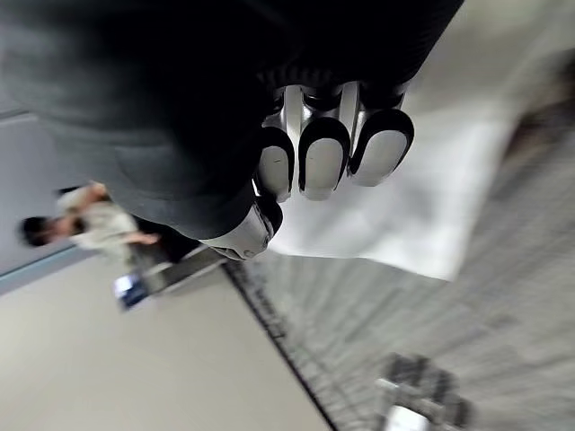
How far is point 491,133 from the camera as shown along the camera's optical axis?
0.22 m

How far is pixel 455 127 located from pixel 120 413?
2480 mm

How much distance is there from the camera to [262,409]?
2040 millimetres

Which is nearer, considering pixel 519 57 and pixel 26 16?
pixel 26 16

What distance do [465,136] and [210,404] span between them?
2350 mm

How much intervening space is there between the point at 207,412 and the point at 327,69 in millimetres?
2412

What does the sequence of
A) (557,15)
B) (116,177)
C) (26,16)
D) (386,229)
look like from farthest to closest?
1. (386,229)
2. (557,15)
3. (116,177)
4. (26,16)

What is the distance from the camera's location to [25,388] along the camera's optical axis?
1.84 metres

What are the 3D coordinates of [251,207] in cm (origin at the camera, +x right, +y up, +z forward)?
(-1.0, 0.6, 9.3)

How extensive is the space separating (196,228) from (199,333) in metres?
2.49

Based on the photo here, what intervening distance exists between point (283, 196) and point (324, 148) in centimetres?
2.8

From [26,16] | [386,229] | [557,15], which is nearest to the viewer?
[26,16]

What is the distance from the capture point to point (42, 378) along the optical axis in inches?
74.46

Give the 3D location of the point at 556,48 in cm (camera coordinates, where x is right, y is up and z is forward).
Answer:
(21.2, 13.7, 20.0)

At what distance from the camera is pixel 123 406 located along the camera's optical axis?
189.3cm

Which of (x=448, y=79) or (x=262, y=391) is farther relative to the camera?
(x=262, y=391)

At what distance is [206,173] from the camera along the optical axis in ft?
0.20

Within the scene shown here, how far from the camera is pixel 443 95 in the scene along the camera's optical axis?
8.44 inches

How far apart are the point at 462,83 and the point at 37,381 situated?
276.6 centimetres

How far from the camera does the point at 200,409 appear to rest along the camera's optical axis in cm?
196.8

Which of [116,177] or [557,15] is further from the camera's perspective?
[557,15]

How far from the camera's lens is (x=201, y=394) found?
203.0 cm

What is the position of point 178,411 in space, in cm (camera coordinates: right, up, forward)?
(-72.9, -132.5, 193.5)
